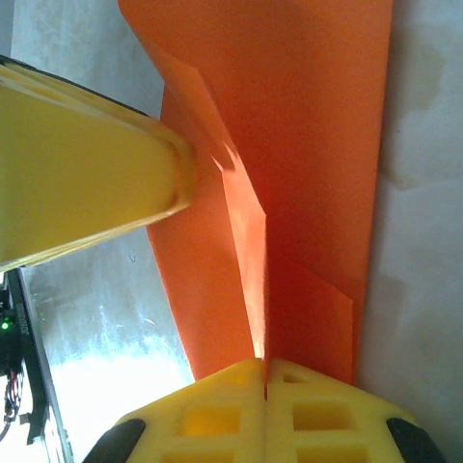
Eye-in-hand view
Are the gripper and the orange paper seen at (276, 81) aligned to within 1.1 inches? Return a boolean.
false
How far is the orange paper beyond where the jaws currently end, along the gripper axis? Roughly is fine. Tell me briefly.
1 inch along the approach axis.
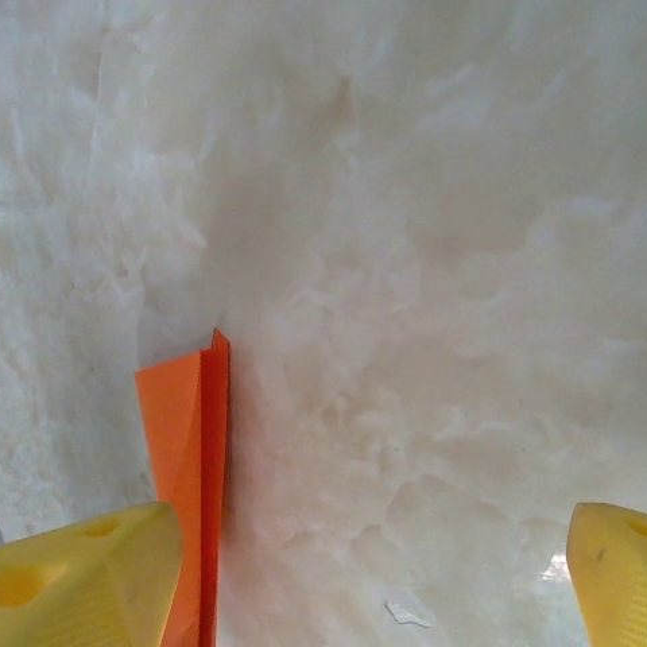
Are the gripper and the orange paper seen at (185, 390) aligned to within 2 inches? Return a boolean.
false
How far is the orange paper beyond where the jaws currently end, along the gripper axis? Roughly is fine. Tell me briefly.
4 inches along the approach axis.
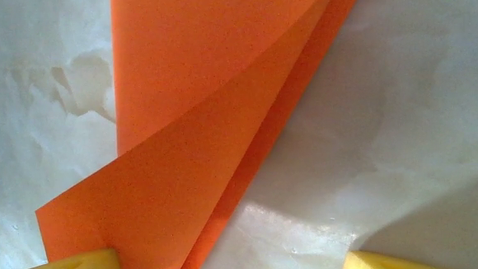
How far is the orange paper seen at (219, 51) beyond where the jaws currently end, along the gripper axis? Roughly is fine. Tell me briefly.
1 inch along the approach axis.
